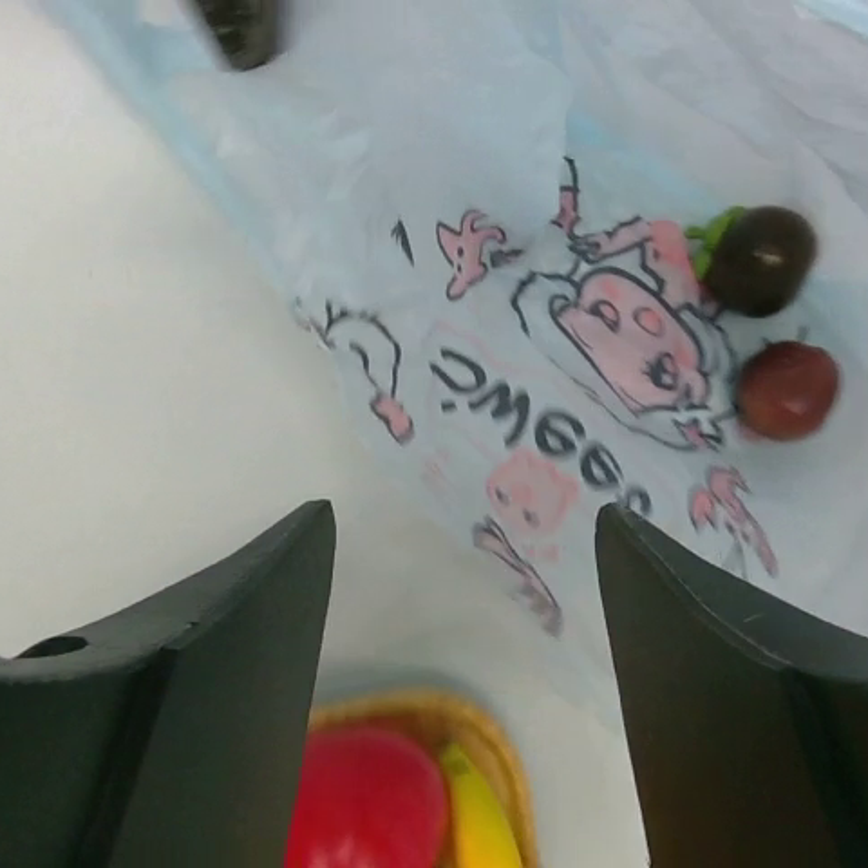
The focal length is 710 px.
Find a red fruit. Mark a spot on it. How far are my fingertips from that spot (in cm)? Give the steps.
Where the fingertips would meet: pixel (463, 519), depth ≈ 14.9 cm
Red fruit: pixel (789, 387), depth ≈ 39.5 cm
Forward = object depth − fingertip depth = 39.5 − 14.9 = 24.6 cm
Right of the fingertips ≈ 18.0 cm
Down from the fingertips ≈ -4.6 cm
Total distance = √(forward² + right² + down²) = √(24.6² + 18.0² + (-4.6)²) = 30.8 cm
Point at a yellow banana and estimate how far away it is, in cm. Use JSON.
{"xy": [483, 841], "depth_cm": 26.6}
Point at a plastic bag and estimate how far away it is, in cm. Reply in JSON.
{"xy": [487, 221], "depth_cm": 38.8}
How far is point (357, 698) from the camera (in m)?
0.329
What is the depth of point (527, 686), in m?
0.359
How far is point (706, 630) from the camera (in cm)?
8.4
